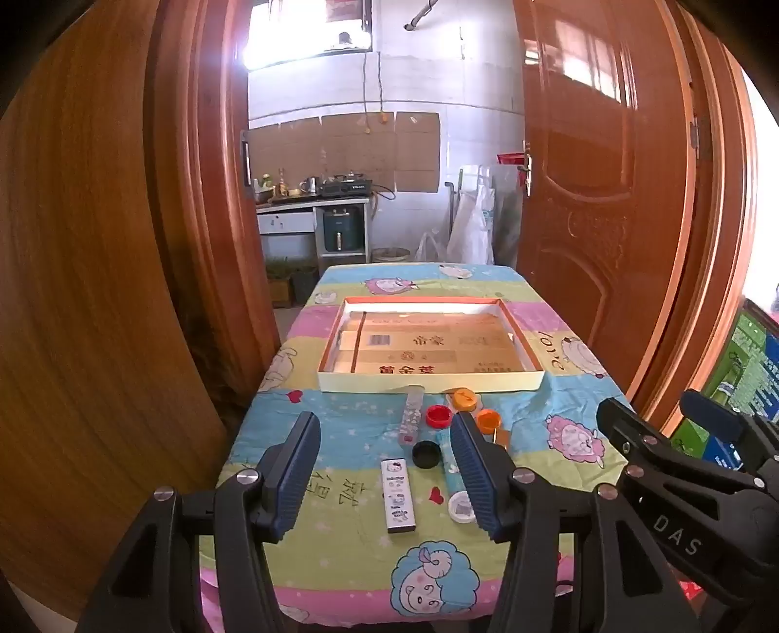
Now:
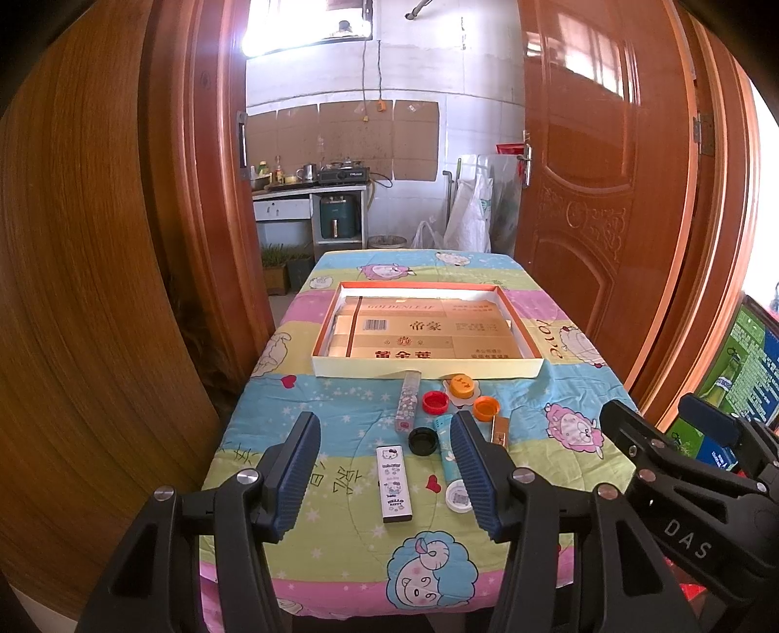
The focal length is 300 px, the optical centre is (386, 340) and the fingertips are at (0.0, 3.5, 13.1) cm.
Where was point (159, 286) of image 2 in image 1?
[168, 304]
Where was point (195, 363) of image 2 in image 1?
[203, 378]
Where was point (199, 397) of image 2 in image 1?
[208, 411]
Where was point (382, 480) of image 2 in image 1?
[387, 492]
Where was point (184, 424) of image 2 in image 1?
[195, 439]
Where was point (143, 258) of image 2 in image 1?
[154, 279]
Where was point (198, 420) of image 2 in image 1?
[208, 435]
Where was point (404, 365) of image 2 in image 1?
[408, 380]
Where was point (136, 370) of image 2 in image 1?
[147, 387]
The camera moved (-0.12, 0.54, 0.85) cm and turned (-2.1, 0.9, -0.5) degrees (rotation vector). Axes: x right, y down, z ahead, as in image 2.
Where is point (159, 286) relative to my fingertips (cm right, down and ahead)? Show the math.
Match in image 1: (168, 304)
Lens distortion: too large to triangulate
Depth by eye ≈ 21.1 cm
Right of the camera ≈ -20.7 cm
Down from the camera ≈ -4.9 cm
From the fingertips = (right, down, depth) - fingertips = (-20.7, -4.9, 21.1) - (0.0, 3.5, 13.1) = (-20.7, -8.4, 8.0) cm
If I closed now, would that point be between the fingertips? no
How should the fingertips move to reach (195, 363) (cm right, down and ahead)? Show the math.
Match in image 1: (203, 378)
Lens distortion: too large to triangulate
Depth by eye ≈ 28.5 cm
Right of the camera ≈ -21.4 cm
Down from the camera ≈ 2.6 cm
From the fingertips = (right, down, depth) - fingertips = (-21.4, 2.6, 28.5) - (0.0, 3.5, 13.1) = (-21.4, -0.9, 15.4) cm
If I closed now, would that point be between the fingertips? no
